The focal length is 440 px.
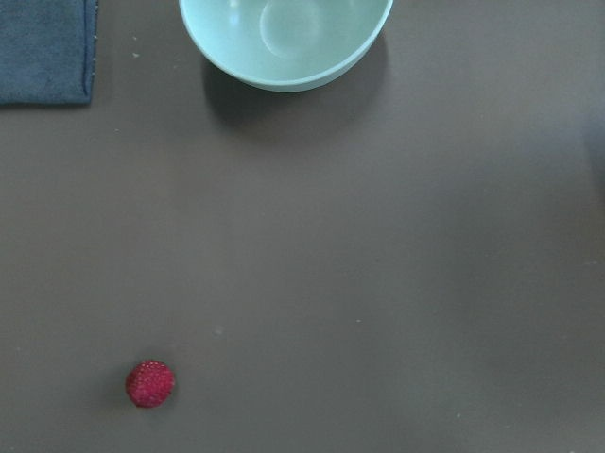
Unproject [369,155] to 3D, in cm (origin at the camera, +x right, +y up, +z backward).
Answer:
(4.8, 5.0, -31.3)

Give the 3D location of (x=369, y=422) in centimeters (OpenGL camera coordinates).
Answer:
(4.6, -13.8, -30.3)

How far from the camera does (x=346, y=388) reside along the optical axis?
30.6cm

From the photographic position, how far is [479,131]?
0.998 feet

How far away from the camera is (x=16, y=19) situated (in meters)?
0.351

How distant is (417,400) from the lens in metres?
0.300

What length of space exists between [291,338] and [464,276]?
129 mm

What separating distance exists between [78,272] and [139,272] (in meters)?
0.049

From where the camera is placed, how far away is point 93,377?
329 millimetres

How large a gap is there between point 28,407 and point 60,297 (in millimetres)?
88

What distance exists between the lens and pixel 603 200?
29.2 cm

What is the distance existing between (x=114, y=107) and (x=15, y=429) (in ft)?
0.857

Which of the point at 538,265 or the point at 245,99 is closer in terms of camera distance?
the point at 538,265

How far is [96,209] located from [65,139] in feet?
0.207

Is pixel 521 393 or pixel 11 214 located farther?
pixel 11 214

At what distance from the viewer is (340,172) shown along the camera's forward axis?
0.315m

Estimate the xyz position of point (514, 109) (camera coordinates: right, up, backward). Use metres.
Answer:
(0.147, 0.081, -0.302)

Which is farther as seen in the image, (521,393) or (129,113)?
(129,113)

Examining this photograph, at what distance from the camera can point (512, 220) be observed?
29.8 cm

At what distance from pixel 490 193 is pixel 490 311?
0.081 metres

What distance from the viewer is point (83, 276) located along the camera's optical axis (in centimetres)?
33.4
